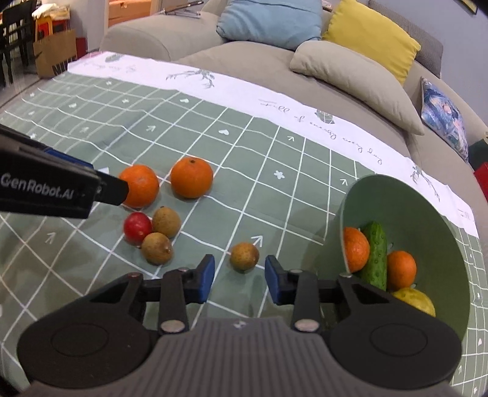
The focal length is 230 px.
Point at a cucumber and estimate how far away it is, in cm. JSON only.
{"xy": [373, 273], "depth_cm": 18.4}
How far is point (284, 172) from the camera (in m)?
0.293
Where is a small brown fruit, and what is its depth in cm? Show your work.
Pixel: (156, 248)
Edges: (147, 235), (166, 262)
Size in pixels = sqrt((166 - 147)**2 + (262 - 235)**2) = 33 px
True size ~ 2.7 cm
Distance from the camera = focal length * true size / size in pixels = 230 * 2.7 / 33 = 18.8 cm
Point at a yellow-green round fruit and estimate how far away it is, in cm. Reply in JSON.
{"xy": [412, 296], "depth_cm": 15.4}
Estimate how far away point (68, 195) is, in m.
0.069
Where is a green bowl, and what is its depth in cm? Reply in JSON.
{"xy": [414, 226], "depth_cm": 22.0}
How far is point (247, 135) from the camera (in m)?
0.328
